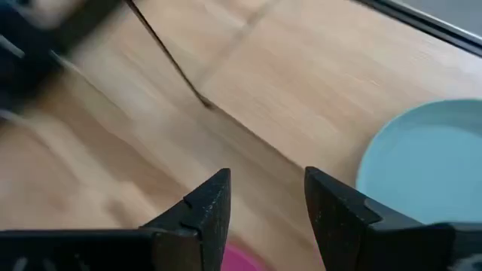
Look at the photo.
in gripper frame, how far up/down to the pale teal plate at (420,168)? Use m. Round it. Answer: Shift 0.04 meters down.
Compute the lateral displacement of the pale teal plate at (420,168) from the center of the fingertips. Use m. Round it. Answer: Roughly 0.14 meters right.
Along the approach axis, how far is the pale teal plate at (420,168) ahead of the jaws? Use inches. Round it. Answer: 4 inches more.
